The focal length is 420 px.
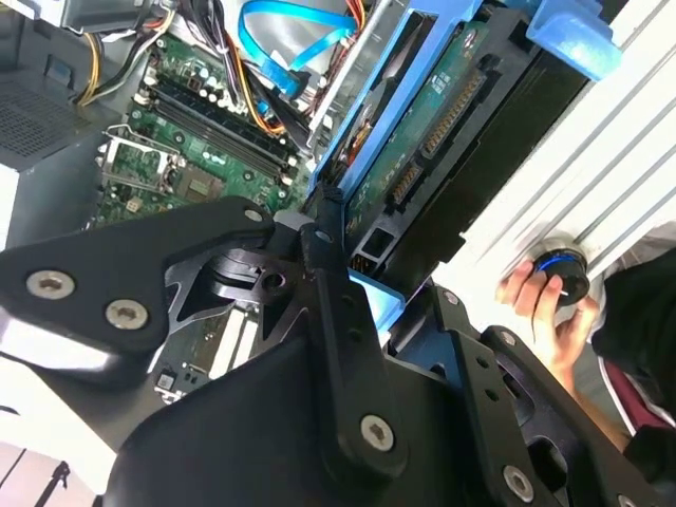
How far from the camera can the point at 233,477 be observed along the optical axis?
0.06m

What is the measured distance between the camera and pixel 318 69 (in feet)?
1.10

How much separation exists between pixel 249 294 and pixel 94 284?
0.04m

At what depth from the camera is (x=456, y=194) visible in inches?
4.45

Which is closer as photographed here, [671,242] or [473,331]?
[473,331]

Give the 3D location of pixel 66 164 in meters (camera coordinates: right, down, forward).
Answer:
(-0.222, -0.072, 0.341)

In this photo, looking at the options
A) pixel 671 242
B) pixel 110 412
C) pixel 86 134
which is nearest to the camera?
pixel 110 412

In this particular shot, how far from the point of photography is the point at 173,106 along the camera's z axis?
0.39 m

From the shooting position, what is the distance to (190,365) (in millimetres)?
415

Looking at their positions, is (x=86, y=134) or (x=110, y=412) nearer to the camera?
(x=110, y=412)

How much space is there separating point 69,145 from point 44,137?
1.7cm

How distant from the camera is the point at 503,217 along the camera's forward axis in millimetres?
462

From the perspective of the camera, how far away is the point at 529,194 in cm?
44.7

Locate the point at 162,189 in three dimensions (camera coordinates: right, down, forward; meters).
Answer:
(-0.180, -0.064, 0.433)

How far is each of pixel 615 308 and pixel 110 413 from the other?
886mm

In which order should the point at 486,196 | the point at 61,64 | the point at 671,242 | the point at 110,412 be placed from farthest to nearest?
the point at 671,242
the point at 61,64
the point at 486,196
the point at 110,412

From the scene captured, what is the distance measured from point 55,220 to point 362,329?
399 millimetres

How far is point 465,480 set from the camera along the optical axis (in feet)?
0.23

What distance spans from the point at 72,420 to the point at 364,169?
108mm

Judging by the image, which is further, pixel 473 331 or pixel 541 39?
pixel 473 331

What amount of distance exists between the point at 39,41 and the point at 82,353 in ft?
1.44

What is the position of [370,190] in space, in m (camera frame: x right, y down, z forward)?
(0.011, -0.019, 0.133)

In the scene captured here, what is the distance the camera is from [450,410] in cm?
8.5
